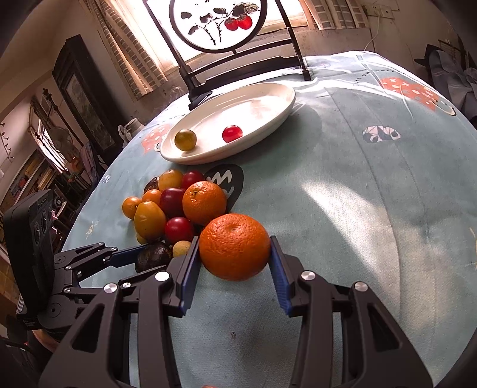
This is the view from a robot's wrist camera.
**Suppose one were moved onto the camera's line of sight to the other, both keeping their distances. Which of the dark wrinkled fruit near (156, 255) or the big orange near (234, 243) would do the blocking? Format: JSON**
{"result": "the big orange"}

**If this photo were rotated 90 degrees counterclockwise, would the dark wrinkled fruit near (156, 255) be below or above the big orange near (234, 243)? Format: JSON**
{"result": "below"}

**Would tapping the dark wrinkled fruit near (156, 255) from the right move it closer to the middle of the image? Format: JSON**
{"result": "no"}

